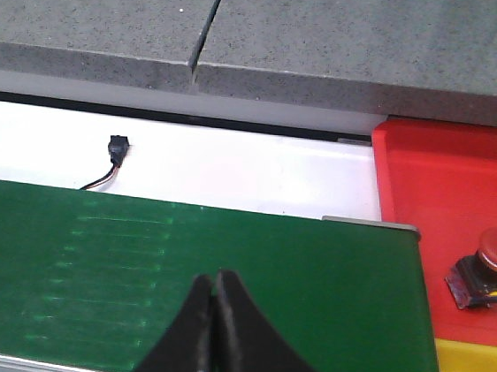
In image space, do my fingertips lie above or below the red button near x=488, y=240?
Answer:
below
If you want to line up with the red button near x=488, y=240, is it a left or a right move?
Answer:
right
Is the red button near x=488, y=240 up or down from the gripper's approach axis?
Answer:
down
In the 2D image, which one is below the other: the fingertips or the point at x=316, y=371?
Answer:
the point at x=316, y=371
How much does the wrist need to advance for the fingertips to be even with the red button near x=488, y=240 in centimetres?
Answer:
approximately 21.0 centimetres
